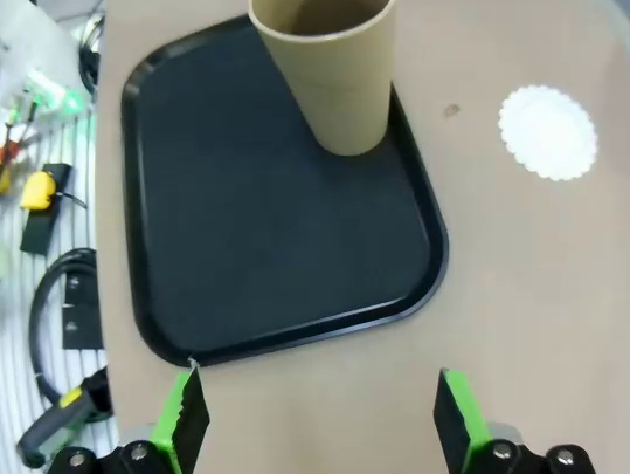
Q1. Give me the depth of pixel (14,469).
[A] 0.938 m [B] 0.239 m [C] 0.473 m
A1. [C]

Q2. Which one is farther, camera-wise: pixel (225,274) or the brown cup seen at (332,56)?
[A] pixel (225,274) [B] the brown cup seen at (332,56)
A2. [A]

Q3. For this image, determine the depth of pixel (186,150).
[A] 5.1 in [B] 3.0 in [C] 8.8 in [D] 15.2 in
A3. [D]

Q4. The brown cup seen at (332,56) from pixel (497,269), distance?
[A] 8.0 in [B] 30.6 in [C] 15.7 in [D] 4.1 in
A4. [A]

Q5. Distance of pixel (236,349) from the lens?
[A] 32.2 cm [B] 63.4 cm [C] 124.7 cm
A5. [A]

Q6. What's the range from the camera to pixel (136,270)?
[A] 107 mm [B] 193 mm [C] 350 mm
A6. [C]

